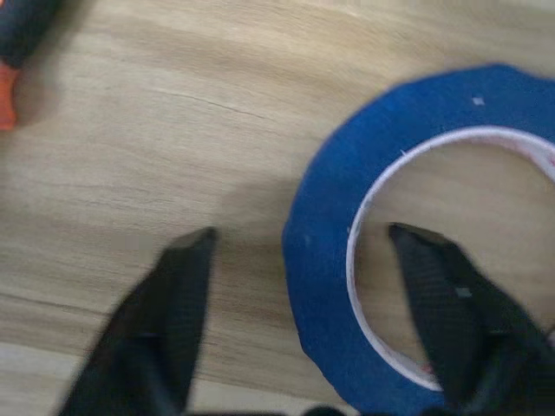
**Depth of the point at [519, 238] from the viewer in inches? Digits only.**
4.5

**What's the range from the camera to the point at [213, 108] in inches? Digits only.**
4.2

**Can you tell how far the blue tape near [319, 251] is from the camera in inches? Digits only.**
4.0

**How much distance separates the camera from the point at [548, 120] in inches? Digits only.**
4.0

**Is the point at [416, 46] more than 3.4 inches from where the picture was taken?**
Yes

